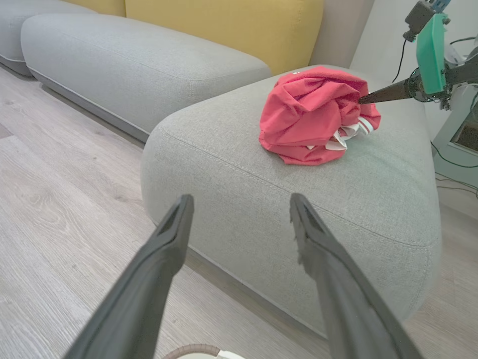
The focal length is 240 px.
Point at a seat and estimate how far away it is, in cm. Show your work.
Pixel: (239, 149)
Edge pixels: (141, 178), (441, 231)
Apparent size = √((441 - 141)² + (231 - 178)²) = 305 px
True size ≈ 53.9 cm
Distance from the camera = focal length × true size / apparent size = 240 × 53.9 / 305 = 42.4 cm
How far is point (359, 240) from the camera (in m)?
0.34
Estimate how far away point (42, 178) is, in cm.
75.0
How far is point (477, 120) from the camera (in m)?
1.12
